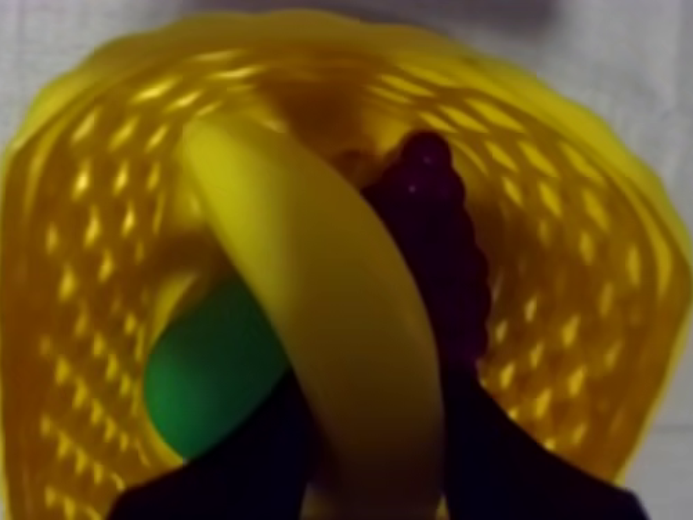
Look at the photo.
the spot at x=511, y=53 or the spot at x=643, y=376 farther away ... The spot at x=511, y=53
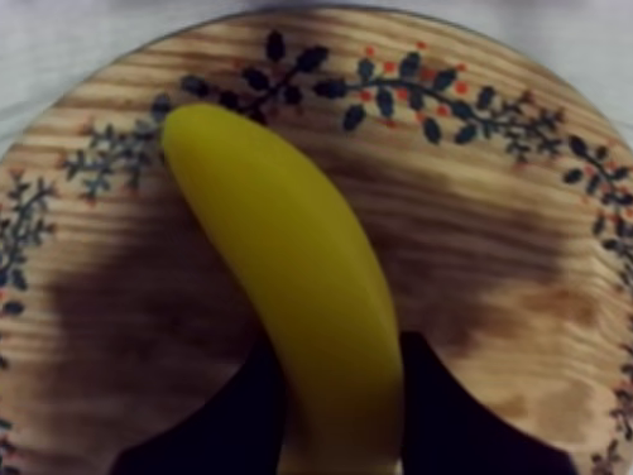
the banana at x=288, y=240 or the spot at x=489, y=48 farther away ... The spot at x=489, y=48
